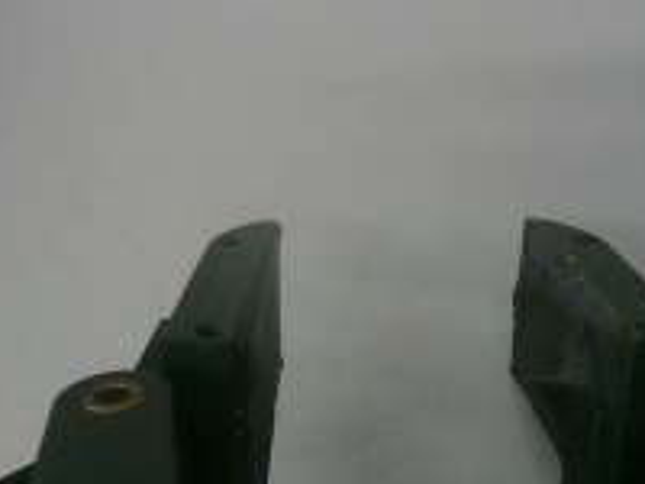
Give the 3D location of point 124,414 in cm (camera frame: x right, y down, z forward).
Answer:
(-1.9, 1.6, 6.7)

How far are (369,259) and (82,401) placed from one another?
0.070m

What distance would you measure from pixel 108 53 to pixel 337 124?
8.6cm

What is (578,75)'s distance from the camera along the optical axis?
12.9 cm

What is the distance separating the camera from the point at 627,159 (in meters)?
0.117

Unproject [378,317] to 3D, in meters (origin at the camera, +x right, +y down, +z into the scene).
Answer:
(0.010, 0.013, 0.123)

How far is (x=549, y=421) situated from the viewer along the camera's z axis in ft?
0.303

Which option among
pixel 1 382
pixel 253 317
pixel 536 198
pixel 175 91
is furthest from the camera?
pixel 175 91

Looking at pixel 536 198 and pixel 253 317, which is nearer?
pixel 253 317

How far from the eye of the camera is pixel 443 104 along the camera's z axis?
0.458ft

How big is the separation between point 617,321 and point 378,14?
0.364ft

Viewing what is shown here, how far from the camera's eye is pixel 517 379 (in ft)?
0.352

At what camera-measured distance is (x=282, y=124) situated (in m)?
0.156

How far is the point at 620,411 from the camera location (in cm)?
6.7

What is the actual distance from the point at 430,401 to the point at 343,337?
0.066ft

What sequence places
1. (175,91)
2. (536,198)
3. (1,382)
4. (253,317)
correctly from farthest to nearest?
1. (175,91)
2. (1,382)
3. (536,198)
4. (253,317)

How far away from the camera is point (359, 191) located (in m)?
0.138

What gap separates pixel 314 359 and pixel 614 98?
0.233ft

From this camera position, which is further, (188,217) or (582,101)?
(188,217)

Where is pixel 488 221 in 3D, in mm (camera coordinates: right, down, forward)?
(29, -4, 123)

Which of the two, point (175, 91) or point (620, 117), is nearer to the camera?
point (620, 117)

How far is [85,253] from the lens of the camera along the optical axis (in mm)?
163

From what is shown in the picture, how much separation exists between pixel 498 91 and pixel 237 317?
0.269ft
